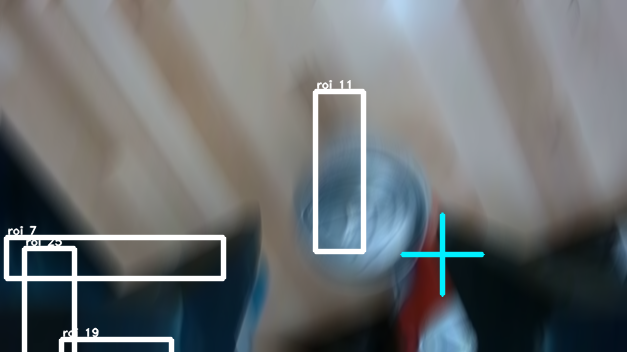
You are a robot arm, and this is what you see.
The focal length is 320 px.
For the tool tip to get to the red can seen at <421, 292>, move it 4.0 cm right, 5.2 cm down and 3.1 cm forward.
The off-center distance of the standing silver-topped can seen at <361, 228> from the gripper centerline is 0.7 cm right.
